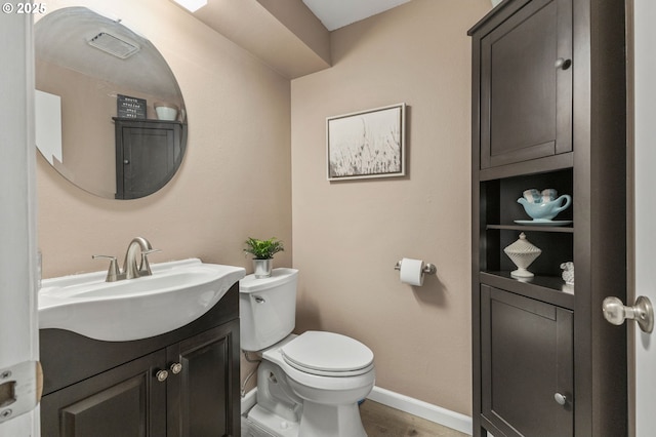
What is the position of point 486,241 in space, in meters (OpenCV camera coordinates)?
(0.70, 0.10, 1.33)

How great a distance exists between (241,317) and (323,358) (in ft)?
1.48

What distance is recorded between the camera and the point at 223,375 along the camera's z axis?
120 centimetres

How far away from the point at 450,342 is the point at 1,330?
1.72 metres

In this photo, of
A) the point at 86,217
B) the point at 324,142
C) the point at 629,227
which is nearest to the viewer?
the point at 629,227

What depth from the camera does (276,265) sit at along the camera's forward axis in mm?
1980

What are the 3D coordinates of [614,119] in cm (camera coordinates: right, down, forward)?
(85, -30, 89)

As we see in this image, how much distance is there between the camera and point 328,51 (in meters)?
1.93

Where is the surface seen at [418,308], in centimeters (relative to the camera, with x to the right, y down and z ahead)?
(51, 51, 170)

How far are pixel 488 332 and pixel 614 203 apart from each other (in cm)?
68

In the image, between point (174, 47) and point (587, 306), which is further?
point (174, 47)

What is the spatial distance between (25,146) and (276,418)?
5.53 ft

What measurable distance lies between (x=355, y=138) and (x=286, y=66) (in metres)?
0.66

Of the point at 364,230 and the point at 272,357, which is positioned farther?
the point at 364,230

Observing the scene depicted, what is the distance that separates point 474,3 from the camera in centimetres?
150

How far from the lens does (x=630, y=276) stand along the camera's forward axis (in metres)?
0.69

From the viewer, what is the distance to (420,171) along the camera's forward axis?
5.49ft

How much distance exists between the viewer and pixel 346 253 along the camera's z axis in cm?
192

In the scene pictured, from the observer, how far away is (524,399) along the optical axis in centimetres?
111

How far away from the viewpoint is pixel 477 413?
1.32 m

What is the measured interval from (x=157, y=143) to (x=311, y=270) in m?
1.19

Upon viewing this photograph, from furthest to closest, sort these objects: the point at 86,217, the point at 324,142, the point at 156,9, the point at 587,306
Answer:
the point at 324,142 → the point at 156,9 → the point at 86,217 → the point at 587,306
